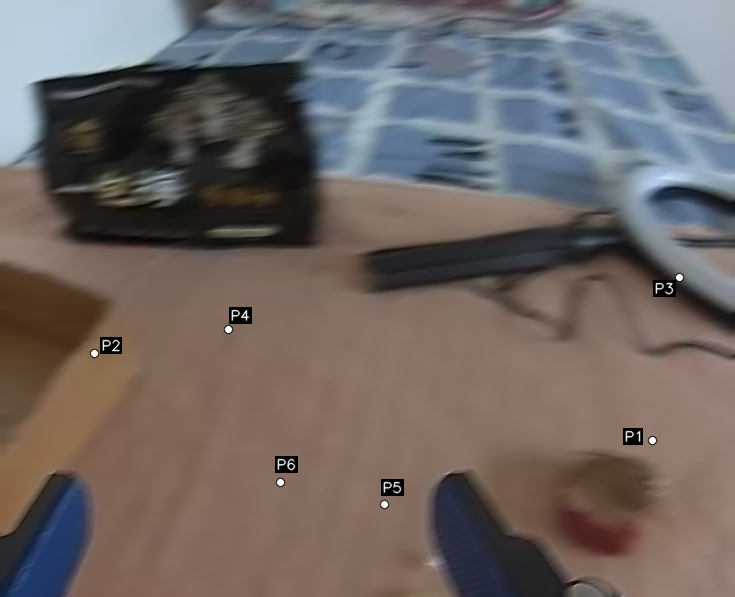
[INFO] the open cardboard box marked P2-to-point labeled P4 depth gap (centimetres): 9.2
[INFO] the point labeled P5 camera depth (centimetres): 29.9
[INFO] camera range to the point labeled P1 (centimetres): 32.9
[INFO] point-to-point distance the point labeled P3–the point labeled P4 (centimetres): 35.3
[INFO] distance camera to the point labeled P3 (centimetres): 41.9
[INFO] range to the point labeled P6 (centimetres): 30.8
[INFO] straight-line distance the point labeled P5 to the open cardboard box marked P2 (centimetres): 18.5
